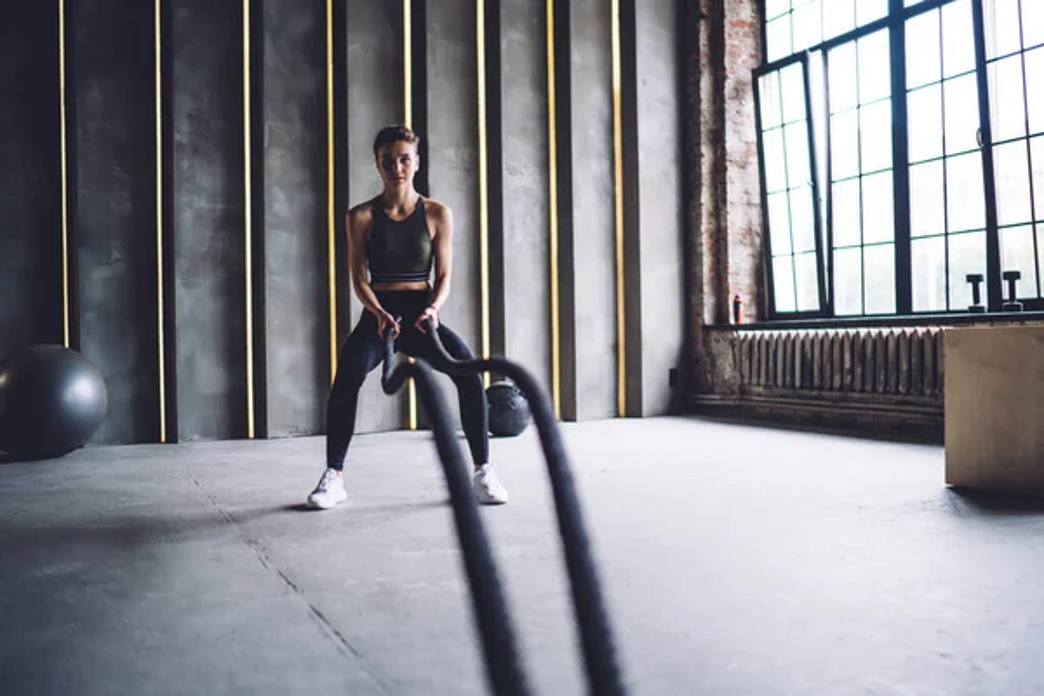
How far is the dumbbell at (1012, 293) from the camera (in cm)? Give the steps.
Edge pixels: (1012, 270), (1013, 311)
True size: about 24.9 cm
Apparent size = sqrt((1013 - 1012)^2 + (311 - 270)^2) = 41 px
Focal length: about 810 px
Distance = focal length * true size / apparent size = 810 * 24.9 / 41 = 491.9 cm
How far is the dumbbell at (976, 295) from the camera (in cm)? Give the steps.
Edge pixels: (974, 272), (976, 312)
True size: about 24.8 cm
Apparent size = sqrt((976 - 974)^2 + (312 - 272)^2) = 40 px
Distance = focal length * true size / apparent size = 810 * 24.8 / 40 = 502.2 cm
